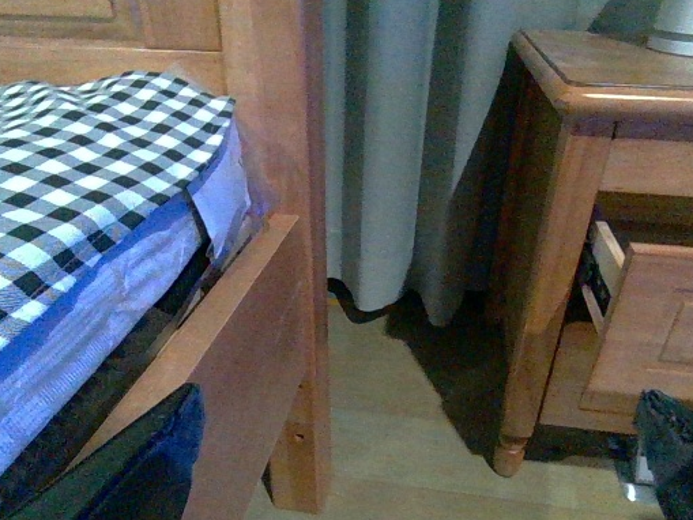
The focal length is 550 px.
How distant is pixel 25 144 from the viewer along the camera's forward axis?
0.281m

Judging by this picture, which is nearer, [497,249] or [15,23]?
[15,23]

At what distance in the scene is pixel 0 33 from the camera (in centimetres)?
41.9

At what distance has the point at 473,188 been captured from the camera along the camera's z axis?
0.823 m

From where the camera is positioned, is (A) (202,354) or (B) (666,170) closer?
(A) (202,354)

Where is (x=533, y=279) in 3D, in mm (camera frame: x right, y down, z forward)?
(181, 19, 520)

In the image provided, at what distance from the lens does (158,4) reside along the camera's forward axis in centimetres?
38.7

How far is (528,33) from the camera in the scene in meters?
0.678

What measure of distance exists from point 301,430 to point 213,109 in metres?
0.336

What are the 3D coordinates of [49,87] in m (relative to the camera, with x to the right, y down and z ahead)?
(-0.199, -0.115, 0.379)

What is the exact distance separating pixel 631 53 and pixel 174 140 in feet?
1.635

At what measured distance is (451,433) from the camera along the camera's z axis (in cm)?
74.3

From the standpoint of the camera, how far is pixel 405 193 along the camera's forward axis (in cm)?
84.9

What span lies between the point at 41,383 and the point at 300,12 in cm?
27.6

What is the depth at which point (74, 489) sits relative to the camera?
0.072 m

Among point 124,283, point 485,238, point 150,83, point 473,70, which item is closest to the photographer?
point 124,283

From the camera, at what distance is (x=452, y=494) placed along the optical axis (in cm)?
65.7

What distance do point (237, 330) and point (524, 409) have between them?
0.408 m

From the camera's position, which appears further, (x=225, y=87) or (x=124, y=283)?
(x=225, y=87)

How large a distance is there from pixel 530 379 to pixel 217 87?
423 mm

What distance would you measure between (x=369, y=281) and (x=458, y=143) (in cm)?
28.0

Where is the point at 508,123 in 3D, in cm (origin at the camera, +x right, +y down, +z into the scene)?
(23.7, -19.9, 79.4)

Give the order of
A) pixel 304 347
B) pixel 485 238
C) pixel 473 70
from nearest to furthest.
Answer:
pixel 304 347 < pixel 473 70 < pixel 485 238
